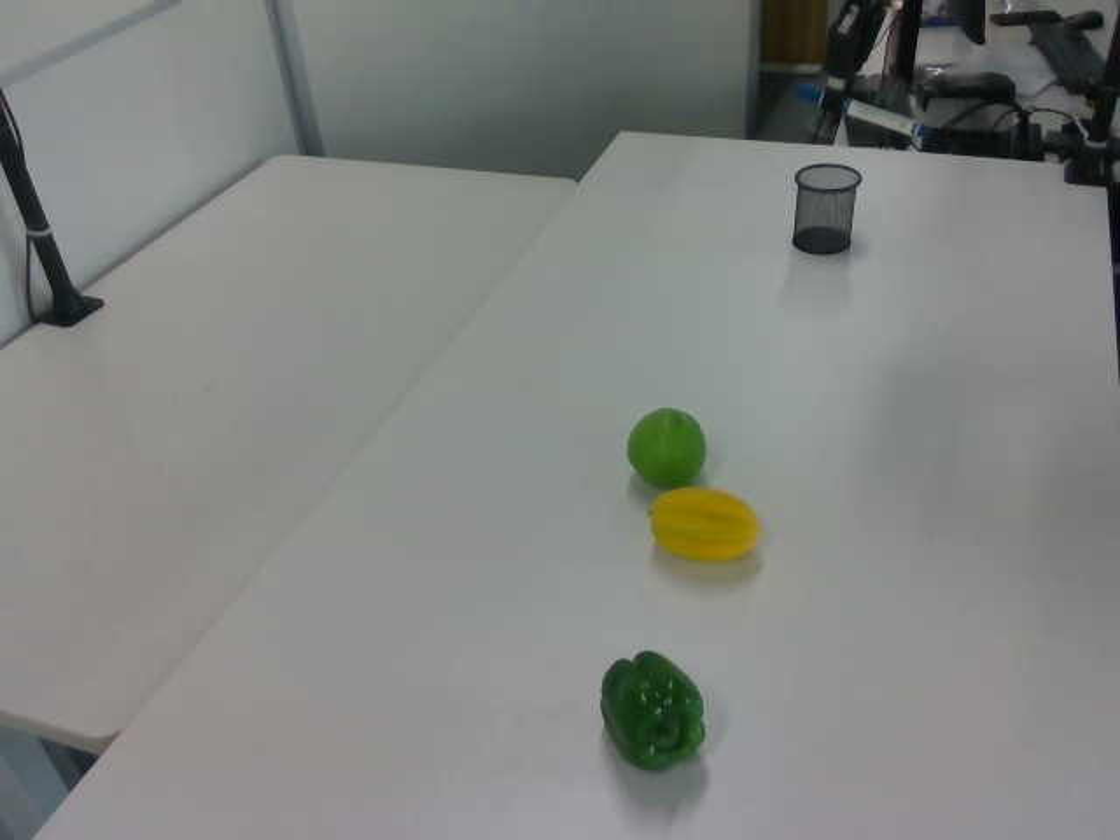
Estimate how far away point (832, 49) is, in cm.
106.1
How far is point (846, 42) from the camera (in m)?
1.044
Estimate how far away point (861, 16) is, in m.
1.045
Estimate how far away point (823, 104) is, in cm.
113.0
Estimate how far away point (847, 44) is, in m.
1.045
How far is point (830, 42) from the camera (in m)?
1.054
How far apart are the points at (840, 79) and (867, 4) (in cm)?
8.2
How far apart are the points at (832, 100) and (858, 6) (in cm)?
10.2
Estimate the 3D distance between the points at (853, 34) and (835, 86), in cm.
8.0
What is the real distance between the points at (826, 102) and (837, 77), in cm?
2.8
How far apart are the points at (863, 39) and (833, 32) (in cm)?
4.9
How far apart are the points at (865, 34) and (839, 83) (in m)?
0.054
